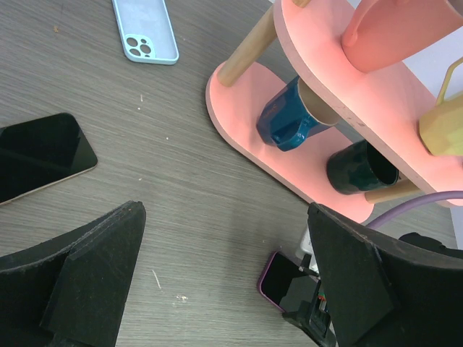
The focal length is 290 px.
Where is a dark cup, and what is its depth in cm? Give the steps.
Position in the image: (357, 169)
Edge pixels: (355, 143), (367, 191)
Apparent size = √((367 - 355)² + (191 - 143)²) = 49 px
True size ≈ 8.1 cm
Depth = focal length · true size / apparent size = 290 · 8.1 / 49 = 47.9 cm
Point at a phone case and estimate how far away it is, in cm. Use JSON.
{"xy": [143, 22], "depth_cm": 42.9}
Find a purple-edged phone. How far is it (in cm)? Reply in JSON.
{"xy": [285, 285], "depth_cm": 42.0}
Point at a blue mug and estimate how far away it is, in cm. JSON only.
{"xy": [286, 122], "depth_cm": 38.5}
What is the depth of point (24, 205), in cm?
29.3
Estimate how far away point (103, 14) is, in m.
0.403
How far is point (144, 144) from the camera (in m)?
0.379
